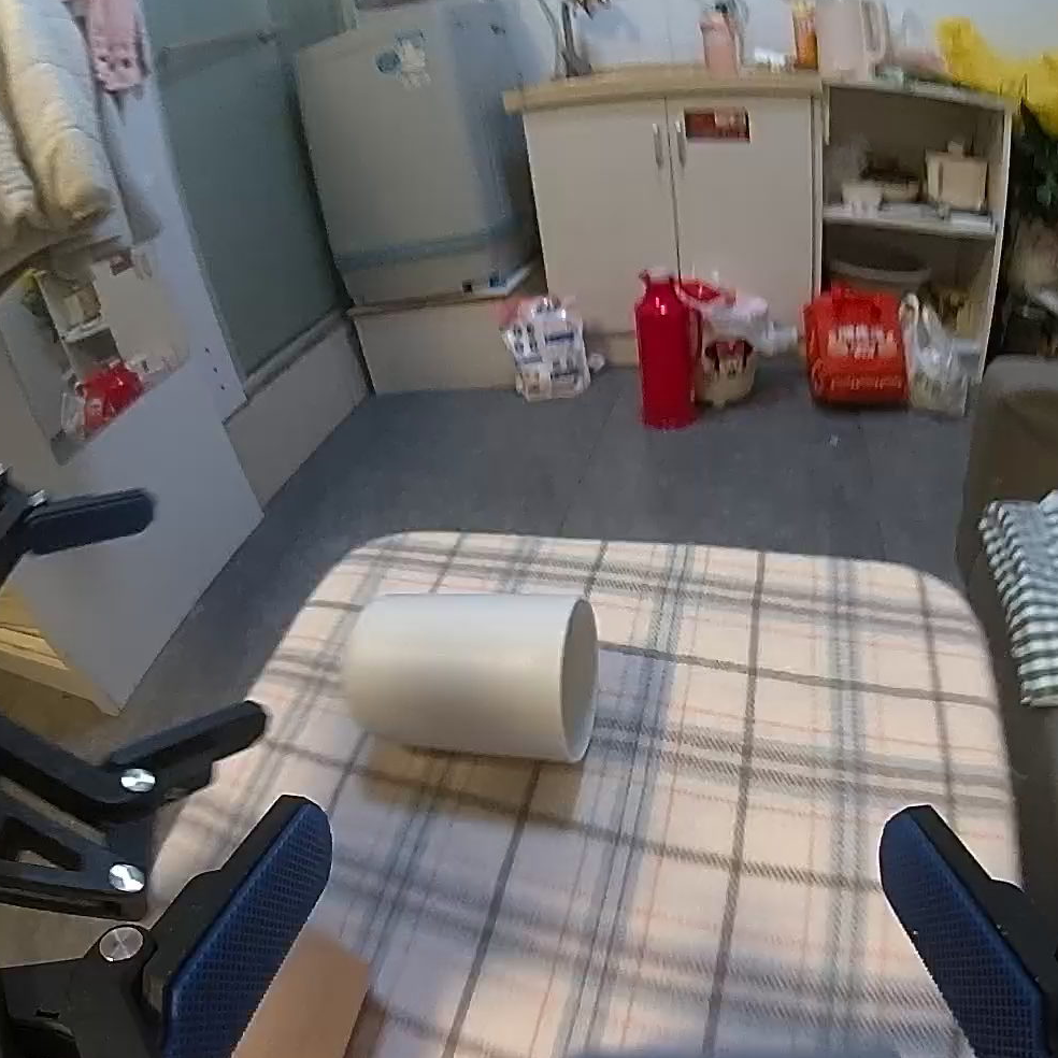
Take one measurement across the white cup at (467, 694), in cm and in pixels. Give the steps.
Actual size ≈ 6.9 cm
Edges: (463, 755), (476, 593)
Size in the image = √((476 - 463)² + (755 - 593)²) = 163 px
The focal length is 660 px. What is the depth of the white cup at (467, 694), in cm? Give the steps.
Distance from the camera = focal length × actual size / size in the image = 660 × 6.9 / 163 = 27.9 cm
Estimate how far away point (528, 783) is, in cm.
28.8
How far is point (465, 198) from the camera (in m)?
1.368
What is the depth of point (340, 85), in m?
1.145
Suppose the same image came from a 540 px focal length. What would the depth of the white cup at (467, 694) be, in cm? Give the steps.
Distance from the camera = focal length × actual size / size in the image = 540 × 6.9 / 163 = 22.9 cm
